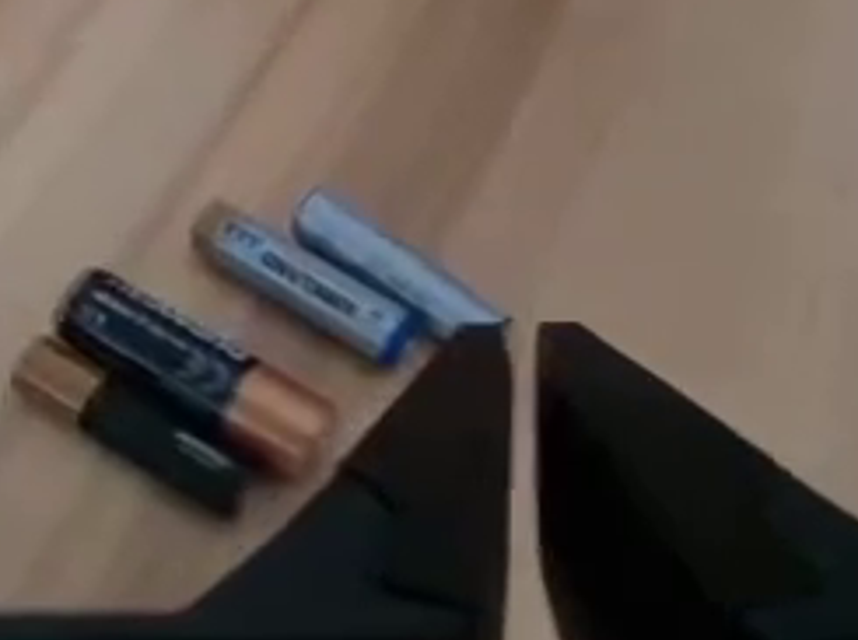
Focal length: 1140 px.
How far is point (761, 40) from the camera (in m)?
0.255
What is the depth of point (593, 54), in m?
0.246
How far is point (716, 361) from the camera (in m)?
0.210
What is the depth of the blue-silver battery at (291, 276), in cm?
20.5
